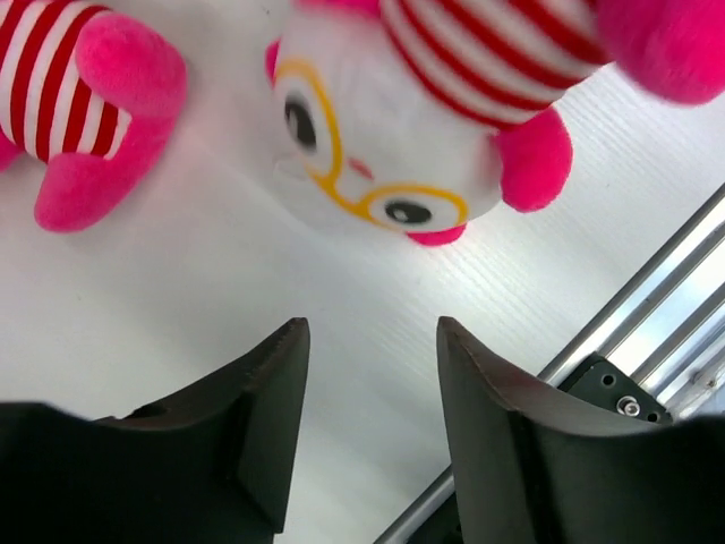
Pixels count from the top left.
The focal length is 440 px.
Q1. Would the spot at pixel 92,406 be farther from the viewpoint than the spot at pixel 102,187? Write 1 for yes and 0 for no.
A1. 1

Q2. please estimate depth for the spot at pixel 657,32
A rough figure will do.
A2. I'd estimate 98 mm.

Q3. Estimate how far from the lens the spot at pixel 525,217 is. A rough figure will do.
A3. About 269 mm from the camera.

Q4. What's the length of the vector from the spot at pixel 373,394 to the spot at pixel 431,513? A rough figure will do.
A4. roughly 98 mm

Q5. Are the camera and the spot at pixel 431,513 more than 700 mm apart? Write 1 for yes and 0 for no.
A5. 0

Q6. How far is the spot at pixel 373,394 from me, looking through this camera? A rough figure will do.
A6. It's about 292 mm away.

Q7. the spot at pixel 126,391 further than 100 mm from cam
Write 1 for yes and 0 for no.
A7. 1

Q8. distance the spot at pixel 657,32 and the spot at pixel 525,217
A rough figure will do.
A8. Approximately 175 mm.

